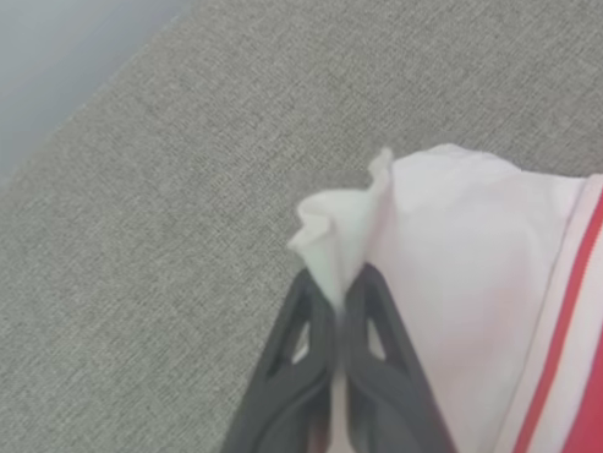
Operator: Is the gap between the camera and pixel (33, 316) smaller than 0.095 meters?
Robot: no
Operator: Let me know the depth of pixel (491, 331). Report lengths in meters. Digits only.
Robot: 0.172
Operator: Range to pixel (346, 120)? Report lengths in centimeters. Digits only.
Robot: 22.1
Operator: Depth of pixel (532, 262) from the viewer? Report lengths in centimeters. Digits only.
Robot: 18.0
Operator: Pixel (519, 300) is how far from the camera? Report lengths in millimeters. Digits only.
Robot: 177
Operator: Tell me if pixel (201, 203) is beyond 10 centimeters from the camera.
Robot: yes
